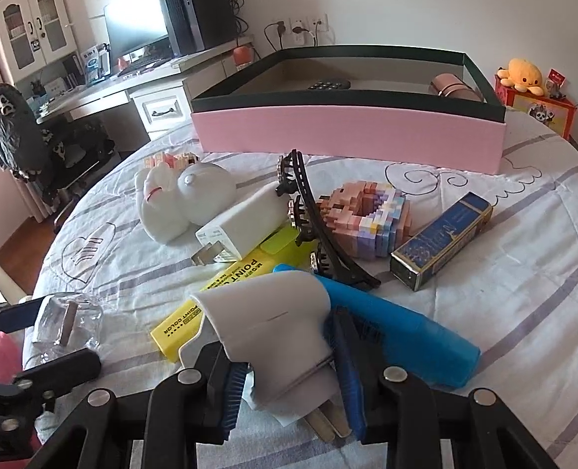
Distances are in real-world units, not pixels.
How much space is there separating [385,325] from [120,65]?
82.68 inches

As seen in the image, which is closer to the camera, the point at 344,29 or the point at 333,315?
the point at 333,315

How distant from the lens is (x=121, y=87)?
1.019 m

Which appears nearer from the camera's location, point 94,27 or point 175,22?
point 175,22

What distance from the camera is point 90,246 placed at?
0.704ft

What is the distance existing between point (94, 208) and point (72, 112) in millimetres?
1467

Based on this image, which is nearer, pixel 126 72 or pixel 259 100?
pixel 259 100

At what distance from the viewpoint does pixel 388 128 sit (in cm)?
21.7

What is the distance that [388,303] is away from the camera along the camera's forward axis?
0.119 meters

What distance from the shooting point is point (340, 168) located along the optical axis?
0.235 m

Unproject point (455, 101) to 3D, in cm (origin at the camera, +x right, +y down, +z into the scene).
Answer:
(11.9, -9.6, 18.2)

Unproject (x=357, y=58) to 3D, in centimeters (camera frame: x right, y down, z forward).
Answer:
(9.8, -25.4, 38.1)

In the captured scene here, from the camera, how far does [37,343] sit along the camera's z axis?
0.128m

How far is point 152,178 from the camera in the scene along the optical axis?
0.615ft

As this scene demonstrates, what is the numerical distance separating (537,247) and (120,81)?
1.481 meters

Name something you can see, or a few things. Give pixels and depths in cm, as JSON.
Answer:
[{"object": "blue cylinder", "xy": [404, 340], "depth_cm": 10.7}]

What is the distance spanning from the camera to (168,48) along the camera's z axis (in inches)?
50.64

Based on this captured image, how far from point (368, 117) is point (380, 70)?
0.230 metres
